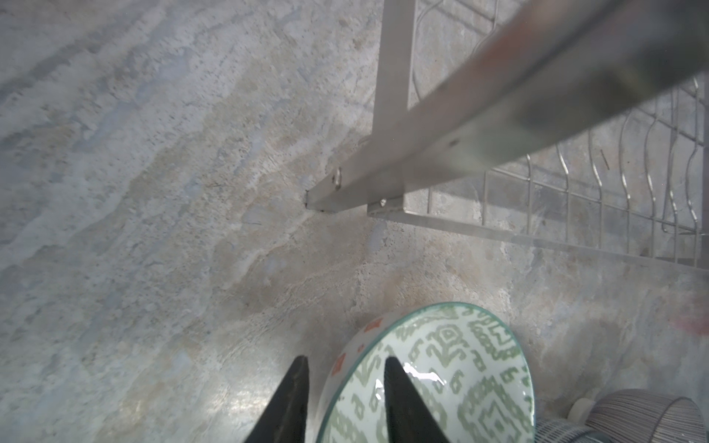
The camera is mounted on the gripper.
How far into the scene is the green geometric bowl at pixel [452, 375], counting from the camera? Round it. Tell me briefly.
About 15 cm.

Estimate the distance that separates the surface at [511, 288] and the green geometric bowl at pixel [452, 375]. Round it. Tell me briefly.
Around 9 cm, point to point.

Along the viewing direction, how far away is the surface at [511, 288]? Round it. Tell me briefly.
Roughly 20 cm from the viewpoint.

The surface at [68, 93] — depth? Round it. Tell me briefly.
Approximately 11 cm.

